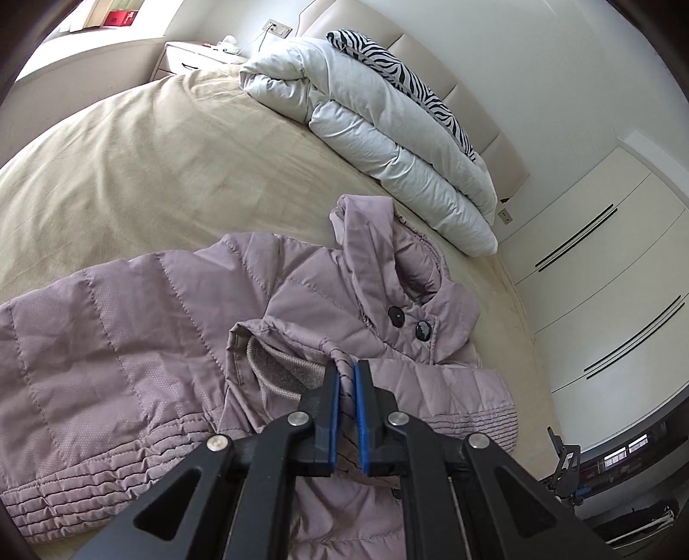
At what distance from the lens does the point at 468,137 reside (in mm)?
1312

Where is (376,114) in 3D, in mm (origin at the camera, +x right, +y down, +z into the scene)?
(81, -480, 568)

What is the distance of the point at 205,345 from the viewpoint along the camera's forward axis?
16.9cm

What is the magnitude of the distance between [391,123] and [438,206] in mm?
282

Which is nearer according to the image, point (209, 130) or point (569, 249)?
point (209, 130)

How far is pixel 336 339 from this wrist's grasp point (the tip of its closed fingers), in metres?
0.12

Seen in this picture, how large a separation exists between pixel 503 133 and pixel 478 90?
369mm

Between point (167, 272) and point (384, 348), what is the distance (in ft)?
0.75

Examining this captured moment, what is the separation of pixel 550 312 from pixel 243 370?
7.146 ft

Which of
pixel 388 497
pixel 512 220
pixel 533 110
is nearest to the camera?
pixel 388 497

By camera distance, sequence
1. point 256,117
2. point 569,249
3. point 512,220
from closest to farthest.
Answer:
1. point 256,117
2. point 569,249
3. point 512,220

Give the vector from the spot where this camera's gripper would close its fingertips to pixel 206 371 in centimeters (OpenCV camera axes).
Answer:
(-9.4, 1.5, 2.5)

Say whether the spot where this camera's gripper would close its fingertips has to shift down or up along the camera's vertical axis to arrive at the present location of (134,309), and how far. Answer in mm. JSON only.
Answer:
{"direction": "up", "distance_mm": 26}

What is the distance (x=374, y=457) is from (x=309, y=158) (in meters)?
0.54

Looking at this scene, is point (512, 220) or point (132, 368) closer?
point (132, 368)

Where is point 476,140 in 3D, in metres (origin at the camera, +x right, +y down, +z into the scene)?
(0.845, -1.013, 1.320)

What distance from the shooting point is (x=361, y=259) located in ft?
0.98

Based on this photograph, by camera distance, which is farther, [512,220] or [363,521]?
[512,220]

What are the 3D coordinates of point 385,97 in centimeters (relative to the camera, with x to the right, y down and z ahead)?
(10.6, -52.3, 53.8)

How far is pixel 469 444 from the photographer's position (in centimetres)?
6.2

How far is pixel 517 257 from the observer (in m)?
1.99

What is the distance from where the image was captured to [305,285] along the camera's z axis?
25.8cm

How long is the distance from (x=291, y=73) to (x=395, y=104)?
0.932ft

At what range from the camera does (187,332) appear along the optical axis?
0.538 ft

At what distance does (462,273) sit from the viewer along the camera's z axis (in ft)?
2.41

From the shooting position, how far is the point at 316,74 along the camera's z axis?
0.48 meters

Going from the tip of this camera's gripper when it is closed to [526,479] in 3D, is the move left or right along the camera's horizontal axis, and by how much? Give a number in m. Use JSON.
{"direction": "right", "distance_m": 0.049}
